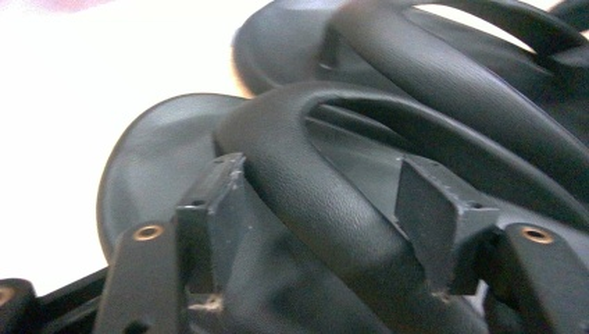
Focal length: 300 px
Which is the more faraway one, the spot at pixel [167, 266] or the spot at pixel [552, 32]?
=> The spot at pixel [552, 32].
Determine the distance from the strap located at [327, 202] to the spot at pixel [529, 41].
=> About 17cm.
